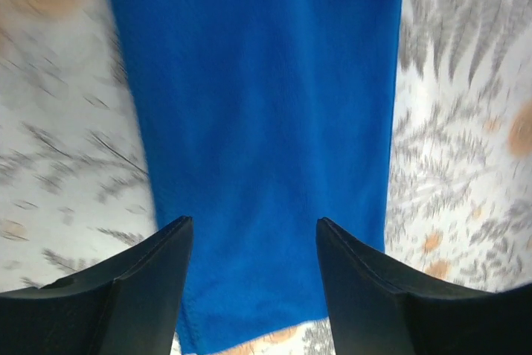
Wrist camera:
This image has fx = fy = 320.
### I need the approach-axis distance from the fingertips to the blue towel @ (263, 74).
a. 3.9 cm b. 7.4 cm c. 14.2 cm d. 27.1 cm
b. 7.4 cm

